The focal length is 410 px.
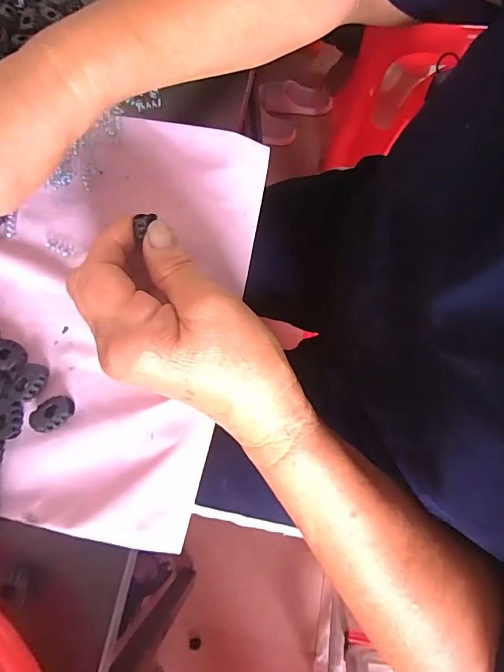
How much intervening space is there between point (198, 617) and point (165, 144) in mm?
929

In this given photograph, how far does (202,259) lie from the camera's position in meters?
0.274

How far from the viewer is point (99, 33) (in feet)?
0.653

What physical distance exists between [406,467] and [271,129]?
107.5 centimetres

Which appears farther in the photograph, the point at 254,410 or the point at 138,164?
the point at 138,164

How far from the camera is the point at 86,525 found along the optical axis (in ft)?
0.798

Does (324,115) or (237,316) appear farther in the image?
(324,115)

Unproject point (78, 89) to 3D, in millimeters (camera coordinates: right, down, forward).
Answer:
(-91, -132, 204)

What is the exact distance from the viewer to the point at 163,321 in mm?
194

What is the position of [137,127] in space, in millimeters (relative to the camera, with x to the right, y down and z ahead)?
(-82, -155, 283)

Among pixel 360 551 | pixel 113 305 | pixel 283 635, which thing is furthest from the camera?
pixel 283 635

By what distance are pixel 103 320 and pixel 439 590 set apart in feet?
0.732

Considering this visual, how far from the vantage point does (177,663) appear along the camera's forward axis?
0.912 meters

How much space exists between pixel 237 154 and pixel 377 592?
275 millimetres

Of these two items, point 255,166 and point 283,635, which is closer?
point 255,166

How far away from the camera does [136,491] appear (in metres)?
0.246

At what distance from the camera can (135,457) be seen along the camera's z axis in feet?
0.822

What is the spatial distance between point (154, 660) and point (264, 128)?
123.8 cm

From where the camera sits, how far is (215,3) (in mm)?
212

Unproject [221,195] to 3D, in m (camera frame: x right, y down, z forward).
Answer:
(-0.020, -0.102, 0.277)

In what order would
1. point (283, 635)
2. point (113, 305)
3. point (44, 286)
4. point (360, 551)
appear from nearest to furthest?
point (113, 305) < point (360, 551) < point (44, 286) < point (283, 635)

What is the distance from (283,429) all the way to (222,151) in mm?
192

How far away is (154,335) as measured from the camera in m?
0.188
